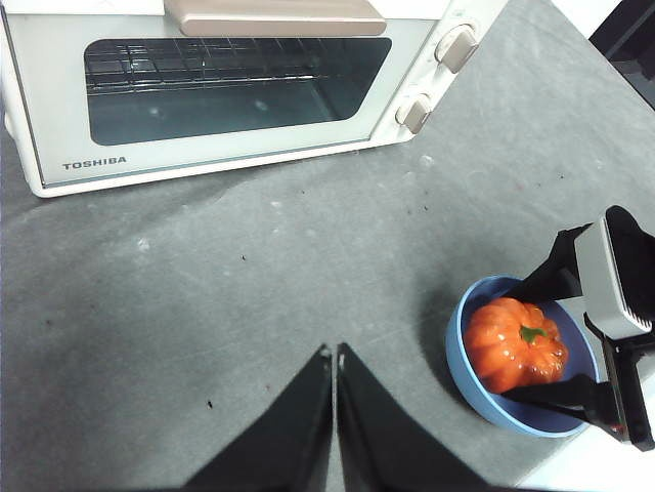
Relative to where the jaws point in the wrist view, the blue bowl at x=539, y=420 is 7.6 in down.
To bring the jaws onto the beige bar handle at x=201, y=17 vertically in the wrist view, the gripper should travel 3.8 in up.
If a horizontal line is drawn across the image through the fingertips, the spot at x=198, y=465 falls below it.
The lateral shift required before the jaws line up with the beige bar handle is 2.7 in to the left.
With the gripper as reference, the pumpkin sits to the right.
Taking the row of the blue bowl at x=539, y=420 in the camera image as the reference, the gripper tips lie above it.
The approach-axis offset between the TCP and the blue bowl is 7.8 in.
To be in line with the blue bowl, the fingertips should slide 6.5 in to the right.
